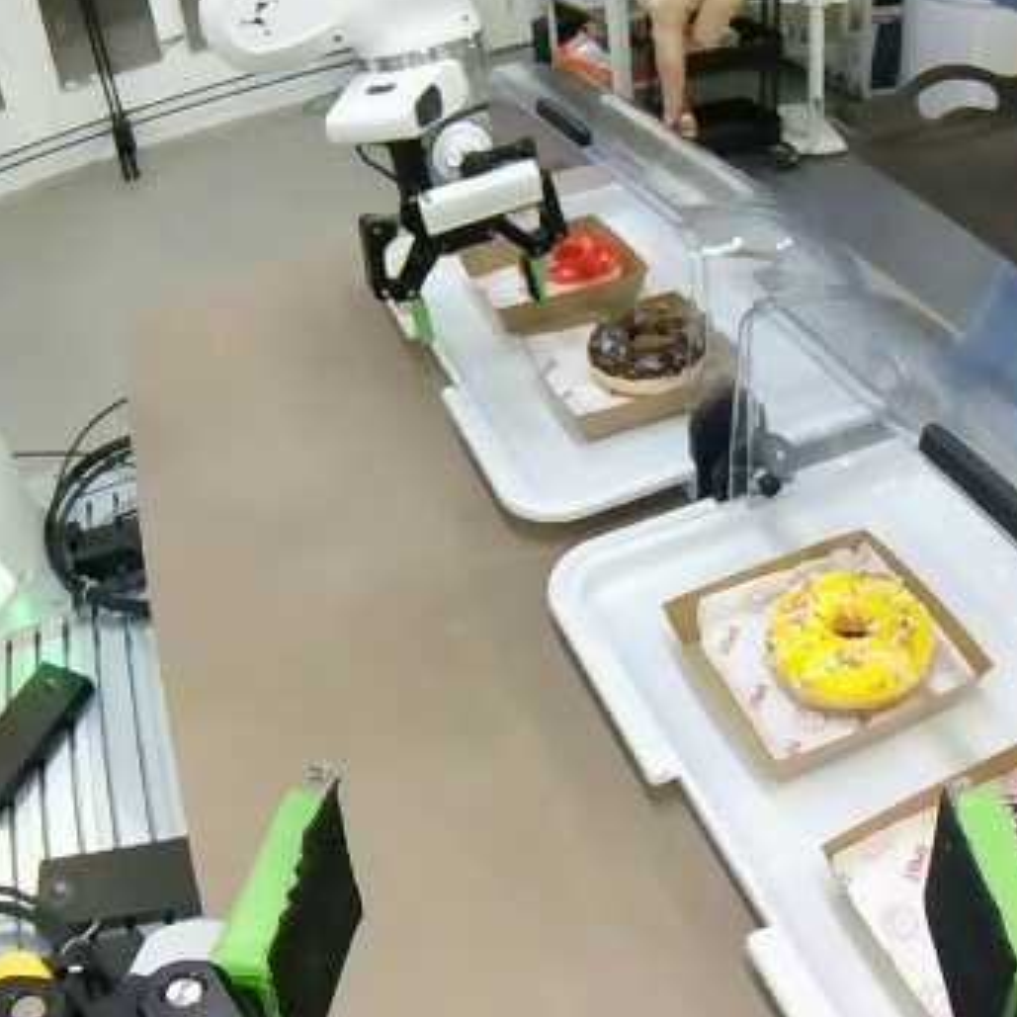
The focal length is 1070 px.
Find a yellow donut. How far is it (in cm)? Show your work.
Location: (855, 638)
Edges: (769, 641), (932, 641)
Size in the image = 932 − 769 = 163 px
Real size ≈ 9.2 cm
Distance from the camera = focal length × real size ÷ size in the image = 1070 × 9.2 ÷ 163 = 60.4 cm
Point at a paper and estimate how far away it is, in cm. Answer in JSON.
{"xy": [736, 618], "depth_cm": 63.0}
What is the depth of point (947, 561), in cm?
65.3
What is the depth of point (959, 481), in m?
0.43
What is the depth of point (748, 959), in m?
0.48
